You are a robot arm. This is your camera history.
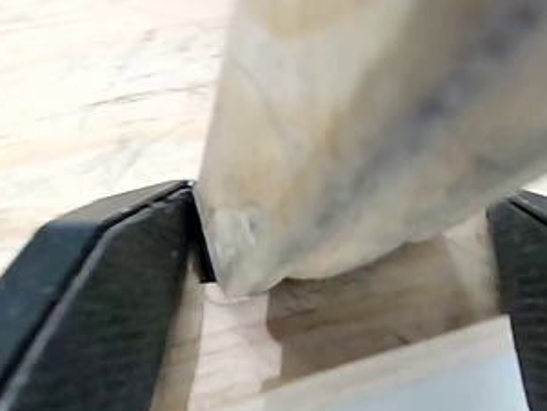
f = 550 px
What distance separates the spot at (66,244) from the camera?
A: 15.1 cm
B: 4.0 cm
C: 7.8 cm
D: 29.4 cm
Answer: C
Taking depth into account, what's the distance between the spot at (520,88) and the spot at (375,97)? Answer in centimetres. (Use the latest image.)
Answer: 2.3 cm.
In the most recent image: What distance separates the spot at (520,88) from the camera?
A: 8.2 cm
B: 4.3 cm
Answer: A
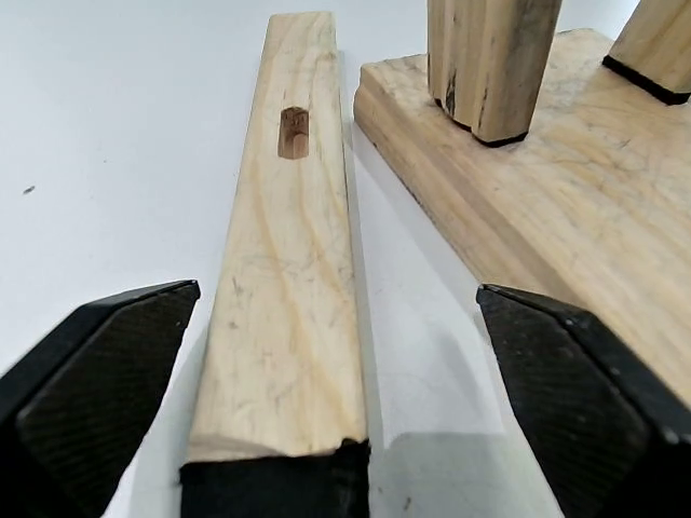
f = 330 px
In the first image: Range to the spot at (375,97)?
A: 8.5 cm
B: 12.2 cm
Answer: A
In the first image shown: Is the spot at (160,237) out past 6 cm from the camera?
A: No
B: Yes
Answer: B
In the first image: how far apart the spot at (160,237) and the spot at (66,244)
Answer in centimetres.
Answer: 1.7 cm.
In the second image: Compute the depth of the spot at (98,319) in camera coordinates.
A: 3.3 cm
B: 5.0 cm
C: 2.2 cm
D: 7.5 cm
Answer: D
